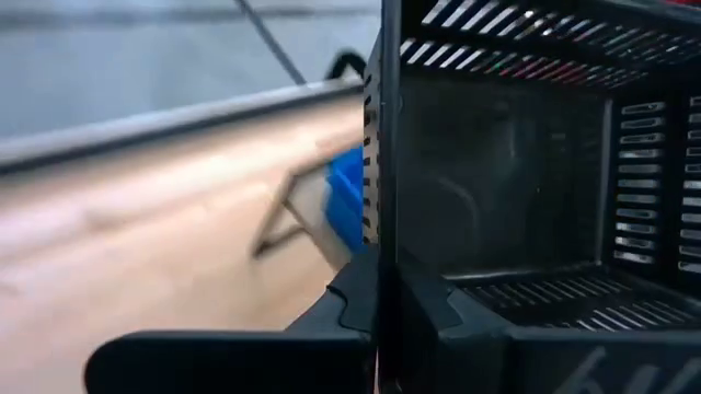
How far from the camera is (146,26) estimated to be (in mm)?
1703

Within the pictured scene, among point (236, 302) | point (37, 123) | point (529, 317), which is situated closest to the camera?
point (529, 317)

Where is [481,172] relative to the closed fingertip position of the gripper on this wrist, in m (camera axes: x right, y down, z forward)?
(0.065, -0.035, 0.098)

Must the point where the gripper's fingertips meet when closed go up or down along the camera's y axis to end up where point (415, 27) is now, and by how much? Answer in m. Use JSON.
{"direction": "up", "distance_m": 0.096}

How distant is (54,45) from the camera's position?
1.45 m

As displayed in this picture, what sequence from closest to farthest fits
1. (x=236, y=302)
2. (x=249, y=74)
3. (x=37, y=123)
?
(x=236, y=302)
(x=37, y=123)
(x=249, y=74)

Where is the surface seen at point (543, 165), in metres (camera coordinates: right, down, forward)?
(0.120, -0.021, 0.221)

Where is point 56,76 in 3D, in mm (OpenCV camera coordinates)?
(-1173, -491, 1389)

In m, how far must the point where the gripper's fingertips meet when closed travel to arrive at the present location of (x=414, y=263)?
0.02

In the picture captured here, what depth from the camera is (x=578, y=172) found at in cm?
22.9

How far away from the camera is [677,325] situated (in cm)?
17.9

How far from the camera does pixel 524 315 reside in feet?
0.62

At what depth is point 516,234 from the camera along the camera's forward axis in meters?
0.22

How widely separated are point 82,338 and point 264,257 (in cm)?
19.3

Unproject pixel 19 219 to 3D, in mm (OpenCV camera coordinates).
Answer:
(-340, 20, 358)

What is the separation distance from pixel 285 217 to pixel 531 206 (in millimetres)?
337

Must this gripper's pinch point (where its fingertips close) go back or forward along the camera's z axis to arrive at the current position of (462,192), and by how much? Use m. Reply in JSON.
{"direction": "forward", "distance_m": 0.095}

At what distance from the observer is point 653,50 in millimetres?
182

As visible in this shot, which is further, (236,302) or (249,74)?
(249,74)

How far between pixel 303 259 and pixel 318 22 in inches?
88.20

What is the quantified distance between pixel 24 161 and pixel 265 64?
1.69 meters

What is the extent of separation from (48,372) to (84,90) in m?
1.49

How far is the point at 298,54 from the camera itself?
6.787ft

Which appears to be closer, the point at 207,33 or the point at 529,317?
the point at 529,317

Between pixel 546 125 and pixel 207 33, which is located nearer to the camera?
pixel 546 125

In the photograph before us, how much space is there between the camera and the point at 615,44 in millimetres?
177

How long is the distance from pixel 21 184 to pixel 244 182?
0.23m
